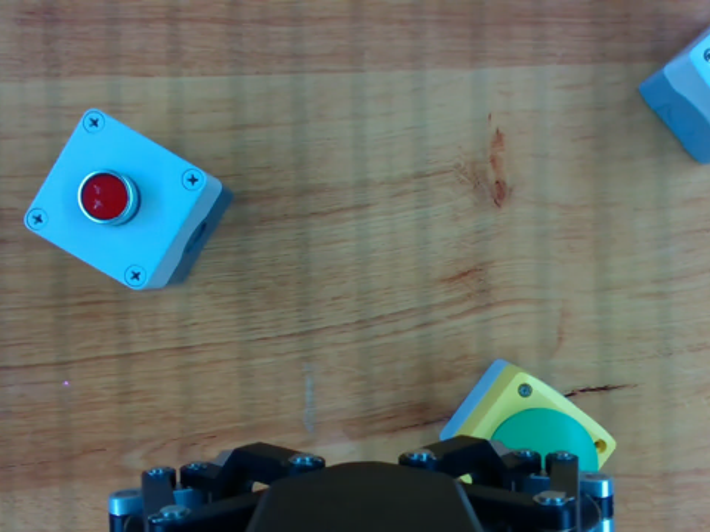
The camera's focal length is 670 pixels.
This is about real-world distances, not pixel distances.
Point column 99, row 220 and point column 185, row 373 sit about 13.6cm from each other.
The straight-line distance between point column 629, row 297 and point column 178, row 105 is 32.6cm.
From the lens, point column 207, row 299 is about 44.6cm away.
